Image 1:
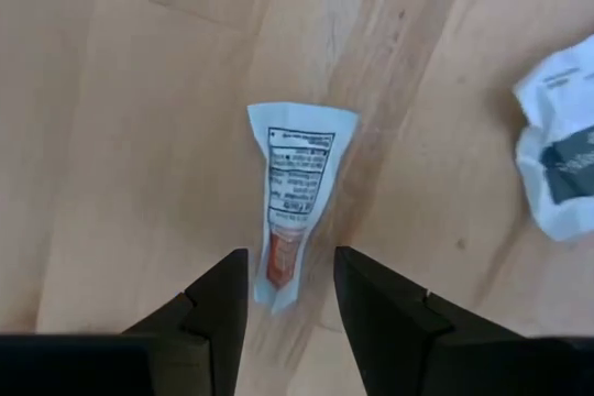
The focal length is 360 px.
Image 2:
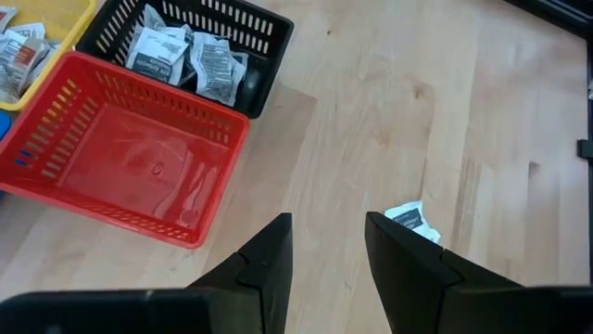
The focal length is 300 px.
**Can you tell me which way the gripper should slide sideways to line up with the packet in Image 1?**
right

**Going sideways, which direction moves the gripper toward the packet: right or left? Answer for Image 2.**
left

